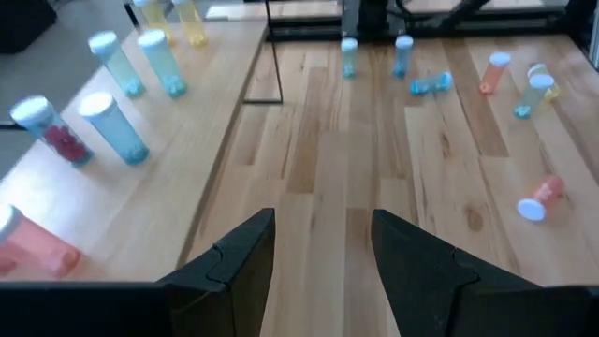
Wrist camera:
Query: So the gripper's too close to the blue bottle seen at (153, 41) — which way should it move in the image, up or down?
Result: down
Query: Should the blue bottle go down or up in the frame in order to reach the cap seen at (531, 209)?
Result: down
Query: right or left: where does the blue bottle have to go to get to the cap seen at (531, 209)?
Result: right
